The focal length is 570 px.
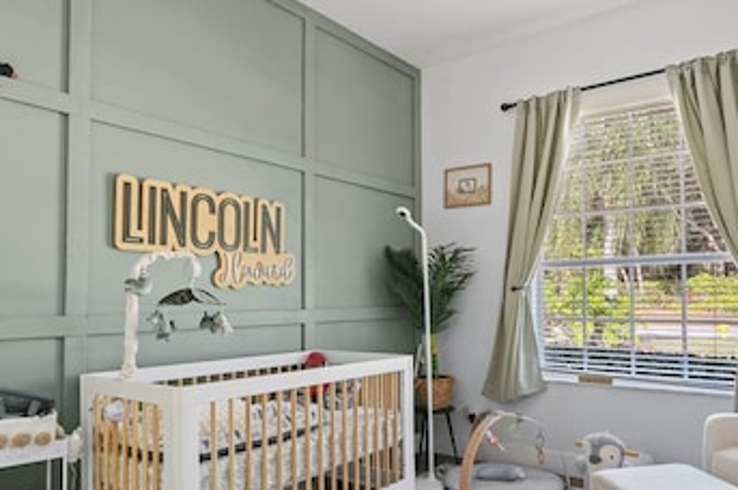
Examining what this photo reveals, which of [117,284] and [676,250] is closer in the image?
[117,284]

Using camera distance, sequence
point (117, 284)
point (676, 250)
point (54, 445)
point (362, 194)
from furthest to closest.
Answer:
point (362, 194) → point (676, 250) → point (117, 284) → point (54, 445)

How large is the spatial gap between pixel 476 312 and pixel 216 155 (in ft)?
6.47

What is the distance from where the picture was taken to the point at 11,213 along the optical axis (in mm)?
2335

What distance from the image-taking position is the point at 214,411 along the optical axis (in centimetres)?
198

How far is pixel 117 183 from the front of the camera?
8.57ft

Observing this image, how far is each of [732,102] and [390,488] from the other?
2638 millimetres

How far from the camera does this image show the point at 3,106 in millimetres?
2340

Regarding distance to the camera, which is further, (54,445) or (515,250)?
(515,250)

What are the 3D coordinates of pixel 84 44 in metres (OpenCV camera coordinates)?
(-1.14, -0.81, 2.57)

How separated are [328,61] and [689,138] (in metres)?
2.18

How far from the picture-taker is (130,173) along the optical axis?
106 inches

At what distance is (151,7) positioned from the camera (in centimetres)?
283

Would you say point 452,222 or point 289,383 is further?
point 452,222

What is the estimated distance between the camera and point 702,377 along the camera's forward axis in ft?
9.92

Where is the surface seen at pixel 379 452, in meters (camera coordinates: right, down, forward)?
(0.06, 0.99, 2.68)

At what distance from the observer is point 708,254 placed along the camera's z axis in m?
3.03

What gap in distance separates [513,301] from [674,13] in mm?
1915

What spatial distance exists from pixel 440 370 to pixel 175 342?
1901 mm

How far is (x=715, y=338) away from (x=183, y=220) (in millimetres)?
2884

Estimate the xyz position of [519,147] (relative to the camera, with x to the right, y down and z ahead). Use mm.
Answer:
(1007, -634, 3729)

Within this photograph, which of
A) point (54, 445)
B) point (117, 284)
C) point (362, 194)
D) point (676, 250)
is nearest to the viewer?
point (54, 445)

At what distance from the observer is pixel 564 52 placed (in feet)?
11.9
